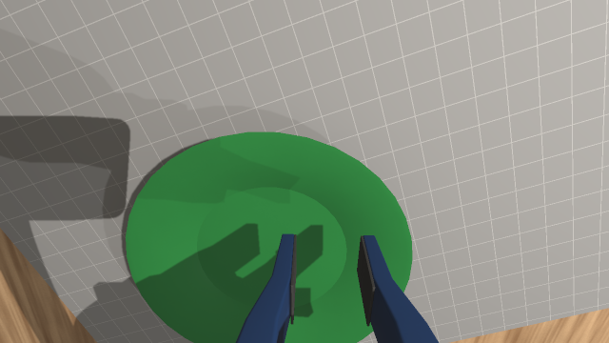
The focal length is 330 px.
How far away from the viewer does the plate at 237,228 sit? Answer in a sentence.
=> It's about 18.1 cm away.
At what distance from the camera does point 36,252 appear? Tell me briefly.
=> Maybe 19.4 cm.
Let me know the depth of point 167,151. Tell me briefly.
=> About 16.7 cm.
